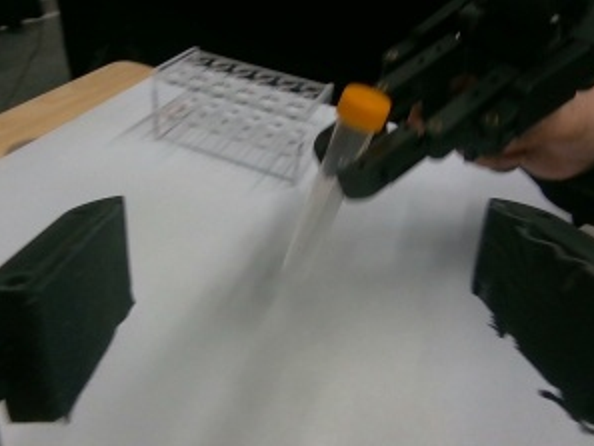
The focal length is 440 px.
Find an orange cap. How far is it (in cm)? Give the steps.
Position in the image: (363, 109)
Opposite edges: (341, 100), (386, 115)
Apparent size = √((386 − 341)² + (115 − 100)²) = 47 px
Actual size ≈ 2.0 cm
Distance = focal length × actual size ÷ apparent size = 440 × 2.0 ÷ 47 = 18.7 cm
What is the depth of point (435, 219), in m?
0.395
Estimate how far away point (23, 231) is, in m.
0.328
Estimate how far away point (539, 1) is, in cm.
18.3
